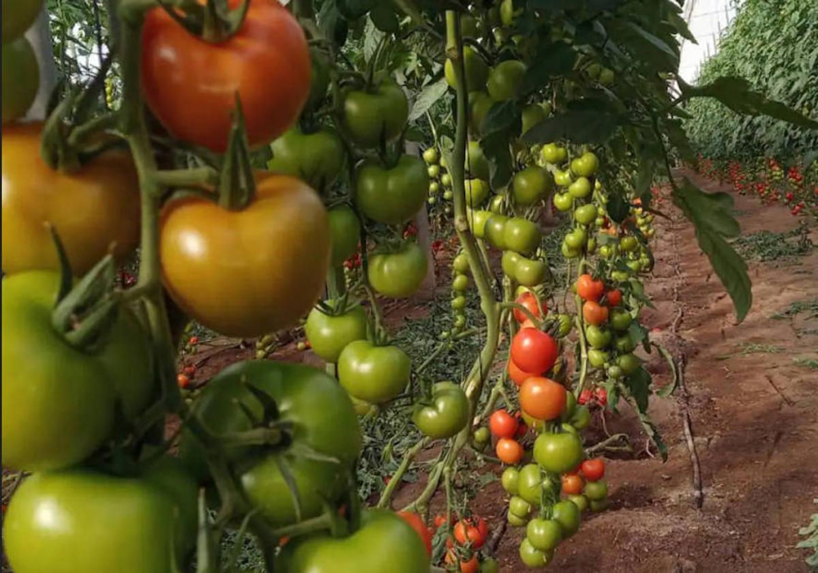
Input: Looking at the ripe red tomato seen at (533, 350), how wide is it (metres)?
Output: 0.060 metres
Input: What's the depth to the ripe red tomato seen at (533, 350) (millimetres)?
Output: About 1437 millimetres from the camera.
